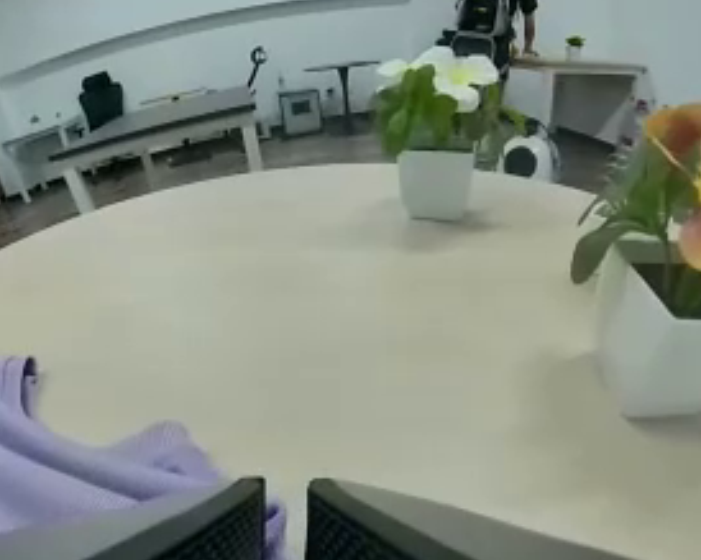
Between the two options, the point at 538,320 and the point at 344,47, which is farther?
the point at 344,47

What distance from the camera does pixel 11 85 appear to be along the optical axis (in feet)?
10.38

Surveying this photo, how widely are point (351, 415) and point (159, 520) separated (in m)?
0.12

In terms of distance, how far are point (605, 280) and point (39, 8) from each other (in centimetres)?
518.4

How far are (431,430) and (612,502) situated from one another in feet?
0.28

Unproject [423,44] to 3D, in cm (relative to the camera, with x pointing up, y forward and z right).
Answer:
(278.0, 424.3, 92.2)

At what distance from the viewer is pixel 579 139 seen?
10.731ft

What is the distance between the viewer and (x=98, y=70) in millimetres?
3452

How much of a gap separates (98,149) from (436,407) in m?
1.47

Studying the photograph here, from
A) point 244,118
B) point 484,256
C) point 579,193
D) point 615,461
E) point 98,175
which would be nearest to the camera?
point 615,461

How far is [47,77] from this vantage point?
10.776 feet

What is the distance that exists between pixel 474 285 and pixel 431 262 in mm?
42

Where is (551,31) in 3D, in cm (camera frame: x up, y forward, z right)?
(223.2, 306.8, 187.6)

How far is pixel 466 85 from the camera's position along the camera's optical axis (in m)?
0.28

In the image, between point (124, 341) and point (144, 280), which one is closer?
point (124, 341)

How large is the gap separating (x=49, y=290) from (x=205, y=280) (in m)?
0.17

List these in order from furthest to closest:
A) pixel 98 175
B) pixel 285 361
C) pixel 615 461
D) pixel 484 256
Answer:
pixel 98 175 → pixel 484 256 → pixel 285 361 → pixel 615 461

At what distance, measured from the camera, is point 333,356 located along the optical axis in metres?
0.22

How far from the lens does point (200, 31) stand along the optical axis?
358.4cm

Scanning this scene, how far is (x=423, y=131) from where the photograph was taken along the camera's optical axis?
30.3 cm

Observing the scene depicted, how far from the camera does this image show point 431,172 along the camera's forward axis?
0.33m

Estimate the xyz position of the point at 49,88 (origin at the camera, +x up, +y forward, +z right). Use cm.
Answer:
(224.6, 335.3, -332.8)

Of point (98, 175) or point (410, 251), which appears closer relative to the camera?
point (410, 251)
